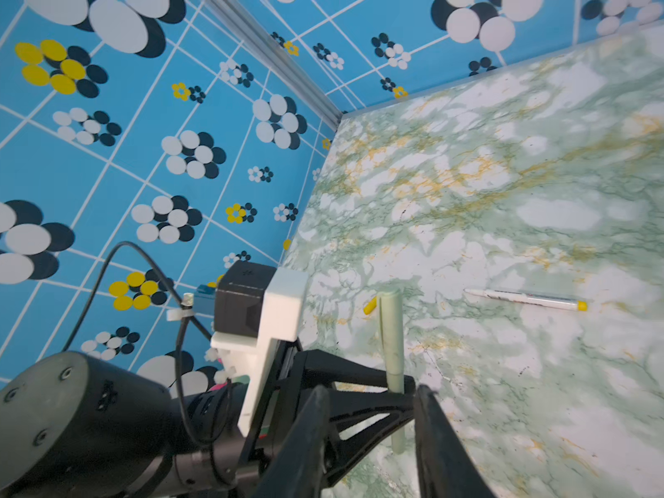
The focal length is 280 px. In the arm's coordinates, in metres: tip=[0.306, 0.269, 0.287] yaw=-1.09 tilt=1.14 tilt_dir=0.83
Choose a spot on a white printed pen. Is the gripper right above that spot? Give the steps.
White printed pen: pixel (550, 301)
Spot straight below the gripper: (526, 421)
Error right in the picture ~ 0.054 m
Error up in the picture ~ 0.103 m
Picture right, in the arm's axes = (cos(yaw), sin(yaw)) = (cos(-1.09), sin(-1.09)) = (0.462, -0.887)
Picture up, in the arm's axes = (-sin(yaw), cos(yaw)) = (0.887, 0.462)
Move = error right * picture right + error up * picture up = 0.054 * (0.462, -0.887) + 0.103 * (0.887, 0.462) = (0.116, 0.000) m
Goal = tip + move = (0.306, 0.269) + (0.116, 0.000) = (0.422, 0.269) m
Distance to move = sqrt(0.116**2 + 0.000**2) = 0.116 m
Lined up (within 0.02 m)? 0.116 >= 0.02, so no
